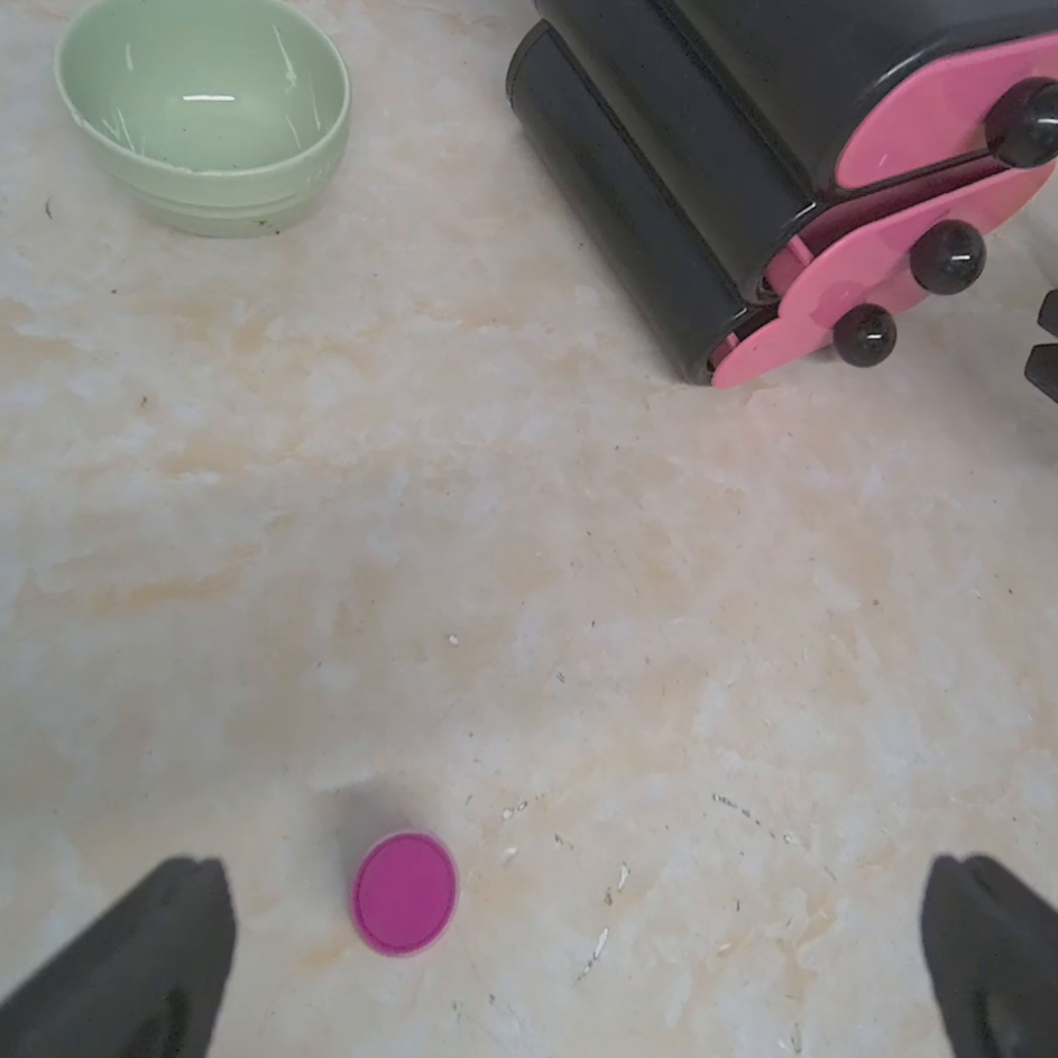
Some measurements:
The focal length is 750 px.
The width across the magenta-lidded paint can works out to 0.031 metres.
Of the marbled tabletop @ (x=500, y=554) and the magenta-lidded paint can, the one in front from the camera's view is the magenta-lidded paint can.
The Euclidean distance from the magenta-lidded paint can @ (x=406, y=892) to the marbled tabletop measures 0.121 metres.
